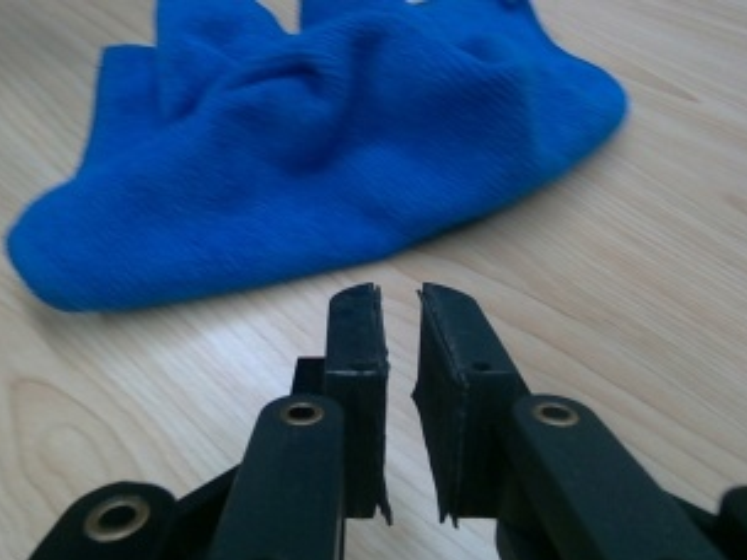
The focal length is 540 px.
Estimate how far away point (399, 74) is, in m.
0.16
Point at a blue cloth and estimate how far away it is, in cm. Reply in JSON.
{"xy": [293, 153], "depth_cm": 16.8}
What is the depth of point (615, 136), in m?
0.23
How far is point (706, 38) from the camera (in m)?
0.27
